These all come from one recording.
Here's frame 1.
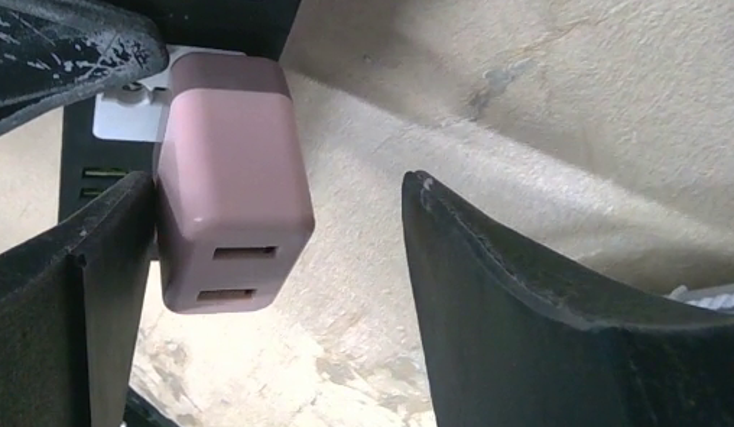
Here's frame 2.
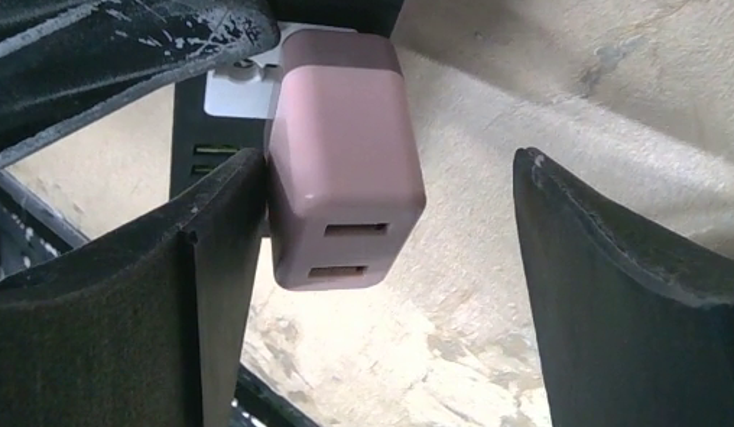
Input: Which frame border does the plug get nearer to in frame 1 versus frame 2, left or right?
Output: left
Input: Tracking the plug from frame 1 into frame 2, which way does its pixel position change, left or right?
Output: right
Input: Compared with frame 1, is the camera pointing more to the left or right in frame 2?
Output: left
